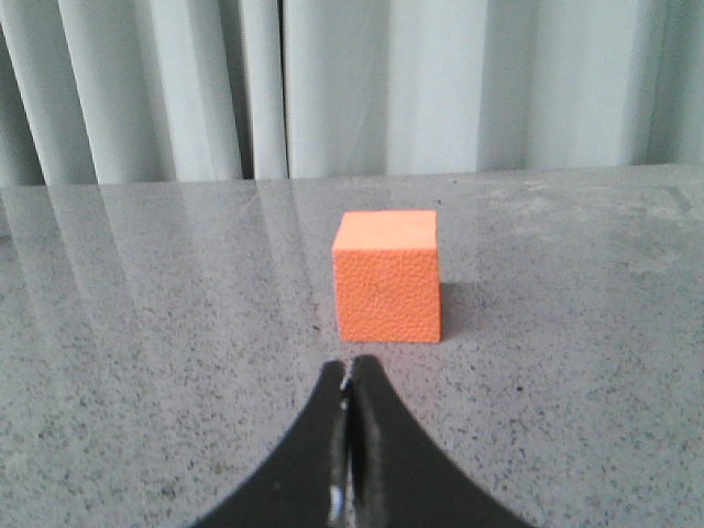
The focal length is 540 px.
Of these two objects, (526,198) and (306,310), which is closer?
(306,310)

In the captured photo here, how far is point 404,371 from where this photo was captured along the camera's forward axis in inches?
11.48

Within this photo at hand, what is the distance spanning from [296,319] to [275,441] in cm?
11.1

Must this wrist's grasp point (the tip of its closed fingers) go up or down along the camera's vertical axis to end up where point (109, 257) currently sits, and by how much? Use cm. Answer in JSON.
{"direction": "up", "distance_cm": 2.6}

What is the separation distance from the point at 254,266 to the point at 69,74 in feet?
1.474

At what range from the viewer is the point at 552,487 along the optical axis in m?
0.215

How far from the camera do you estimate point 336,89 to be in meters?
0.636

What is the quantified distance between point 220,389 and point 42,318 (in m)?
0.171

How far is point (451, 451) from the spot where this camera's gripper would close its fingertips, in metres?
0.138

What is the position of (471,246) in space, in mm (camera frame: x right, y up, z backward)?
(101, 4, -445)

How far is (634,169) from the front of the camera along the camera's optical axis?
0.624m

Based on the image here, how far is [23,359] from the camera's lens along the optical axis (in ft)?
1.076

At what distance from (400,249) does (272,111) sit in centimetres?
40.5

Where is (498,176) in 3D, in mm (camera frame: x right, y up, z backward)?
(176, 87, -636)

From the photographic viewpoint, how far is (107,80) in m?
0.666

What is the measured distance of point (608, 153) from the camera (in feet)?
2.077

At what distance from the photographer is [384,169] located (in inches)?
26.96

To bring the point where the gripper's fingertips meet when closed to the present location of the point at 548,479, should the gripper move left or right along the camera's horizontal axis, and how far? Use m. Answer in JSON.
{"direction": "right", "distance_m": 0.077}

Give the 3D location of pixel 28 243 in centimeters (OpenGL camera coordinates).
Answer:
(-30.4, 0.7, -52.0)

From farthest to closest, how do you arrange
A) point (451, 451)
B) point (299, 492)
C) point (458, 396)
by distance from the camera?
point (458, 396) > point (451, 451) > point (299, 492)

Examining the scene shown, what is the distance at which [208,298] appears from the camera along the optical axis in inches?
15.26

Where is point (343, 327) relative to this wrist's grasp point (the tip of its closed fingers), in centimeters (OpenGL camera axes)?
(-0.6, -1.3, -20.1)

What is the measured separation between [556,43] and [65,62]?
591 millimetres

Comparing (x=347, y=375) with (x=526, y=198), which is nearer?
(x=347, y=375)

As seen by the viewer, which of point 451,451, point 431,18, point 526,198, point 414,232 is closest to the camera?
point 451,451

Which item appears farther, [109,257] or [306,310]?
[109,257]
